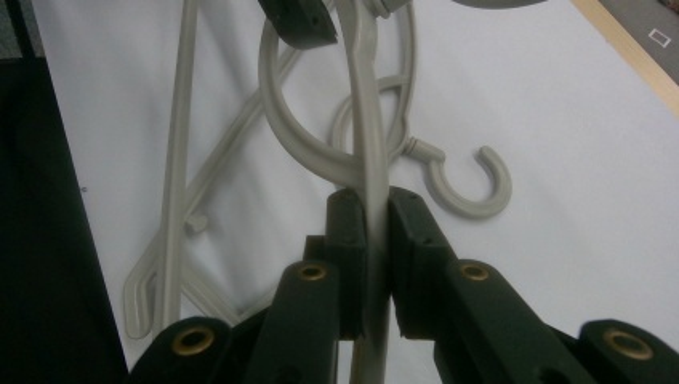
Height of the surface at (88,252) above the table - 0.0 inches
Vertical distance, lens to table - 7.9 inches
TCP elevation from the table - 3.9 inches
